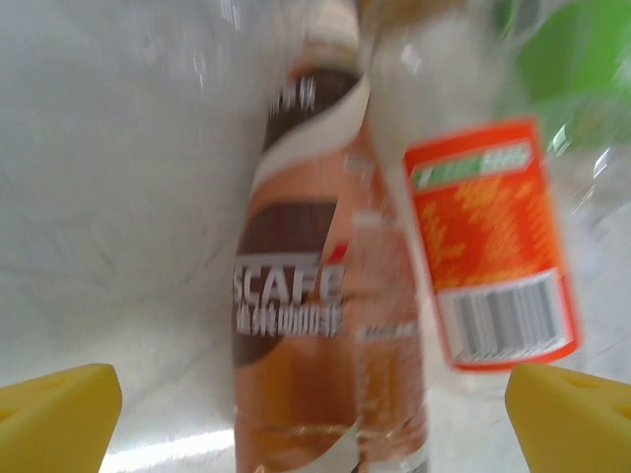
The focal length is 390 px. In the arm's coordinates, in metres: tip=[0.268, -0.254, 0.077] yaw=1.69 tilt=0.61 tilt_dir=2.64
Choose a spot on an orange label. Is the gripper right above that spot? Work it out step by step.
Orange label: at (494, 246)
Going straight down, the gripper lands at: (307, 379)
Error right in the picture: about 0.058 m
Error up in the picture: about 0.033 m
Picture right, in the arm's axes = (cos(yaw), sin(yaw)) = (cos(1.69), sin(1.69)) = (-0.119, 0.993)
Picture up, in the arm's axes = (-sin(yaw), cos(yaw)) = (-0.993, -0.119)
Move = error right * picture right + error up * picture up = 0.058 * (-0.119, 0.993) + 0.033 * (-0.993, -0.119) = (-0.040, 0.054) m
New position = tip + move = (0.268, -0.254) + (-0.040, 0.054) = (0.228, -0.200) m
Distance to move = sqrt((-0.040)^2 + 0.054^2) = 0.067 m
Lined up (within 0.02 m)? 0.067 >= 0.02, so no
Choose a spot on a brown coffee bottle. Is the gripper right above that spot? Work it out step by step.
Brown coffee bottle: at (326, 297)
Going straight down, the gripper lands at: (307, 379)
Error right in the picture: about 0.005 m
Error up in the picture: about 0.020 m
Picture right, in the arm's axes = (cos(yaw), sin(yaw)) = (cos(1.69), sin(1.69)) = (-0.119, 0.993)
Picture up, in the arm's axes = (-sin(yaw), cos(yaw)) = (-0.993, -0.119)
Move = error right * picture right + error up * picture up = 0.005 * (-0.119, 0.993) + 0.020 * (-0.993, -0.119) = (-0.020, 0.003) m
New position = tip + move = (0.268, -0.254) + (-0.020, 0.003) = (0.248, -0.251) m
Distance to move = sqrt((-0.020)^2 + 0.003^2) = 0.02022 m
Lined up (within 0.02 m)? 0.02022 >= 0.02, so no
